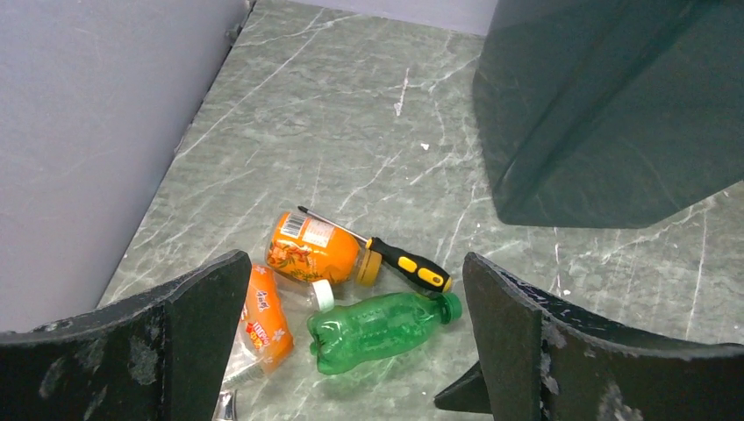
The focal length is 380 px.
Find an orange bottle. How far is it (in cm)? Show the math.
Location: (313, 252)
Opposite edges: (272, 235), (376, 276)
Size in pixels = sqrt((376 - 272)^2 + (276 - 235)^2) = 112 px
True size ≈ 11.5 cm
Depth = focal length * true size / size in pixels = 380 * 11.5 / 112 = 39.0 cm
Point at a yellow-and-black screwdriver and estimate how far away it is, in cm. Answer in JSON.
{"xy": [422, 271], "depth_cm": 41.5}
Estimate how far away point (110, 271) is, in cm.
42.6
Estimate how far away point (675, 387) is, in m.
0.049
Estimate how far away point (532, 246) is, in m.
0.472
